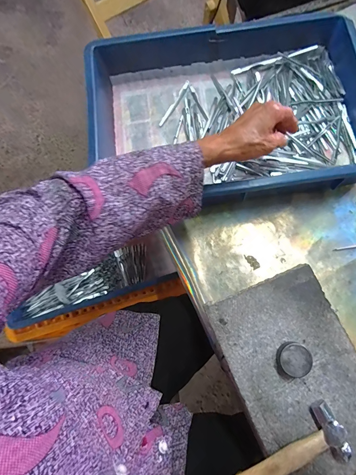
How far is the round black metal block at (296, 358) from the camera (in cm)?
32.0
